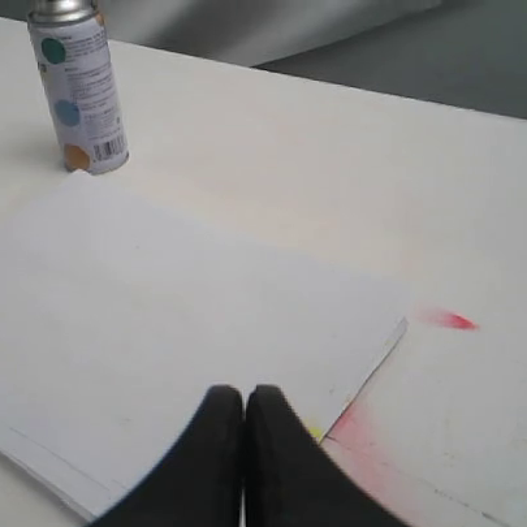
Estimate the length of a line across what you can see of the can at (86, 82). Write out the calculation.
Real size ≈ 5.8 cm
Opposite edges: (45, 91), (114, 77)
Apparent size = √((114 − 45)² + (91 − 77)²) = 70 px
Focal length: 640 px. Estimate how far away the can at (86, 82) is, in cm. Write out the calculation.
Depth = focal length × real size ÷ apparent size = 640 × 5.8 ÷ 70 = 53.0 cm
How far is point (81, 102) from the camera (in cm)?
53.5
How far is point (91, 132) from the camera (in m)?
0.55
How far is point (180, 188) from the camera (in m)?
0.55
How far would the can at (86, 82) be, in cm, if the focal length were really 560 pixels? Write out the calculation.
Depth = focal length × real size ÷ apparent size = 560 × 5.8 ÷ 70 = 46.4 cm
